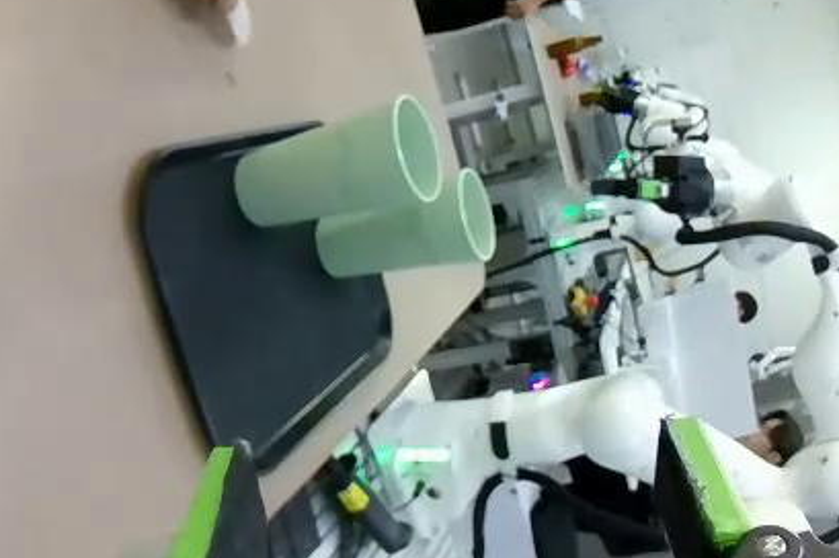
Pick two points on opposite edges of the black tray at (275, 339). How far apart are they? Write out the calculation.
Real span ≈ 26.0 cm
Opposite edges: (217, 142), (315, 425)
Span in the image = sqrt((315 - 217)^2 + (425 - 142)^2) = 299 px
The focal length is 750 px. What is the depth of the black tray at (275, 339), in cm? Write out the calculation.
Depth = focal length * real span / span in the image = 750 * 26.0 / 299 = 65.2 cm
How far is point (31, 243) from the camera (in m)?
0.409
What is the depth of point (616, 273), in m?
2.873
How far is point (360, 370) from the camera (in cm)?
73.5
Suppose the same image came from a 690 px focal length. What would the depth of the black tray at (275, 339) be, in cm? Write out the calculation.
Depth = focal length * real span / span in the image = 690 * 26.0 / 299 = 60.0 cm
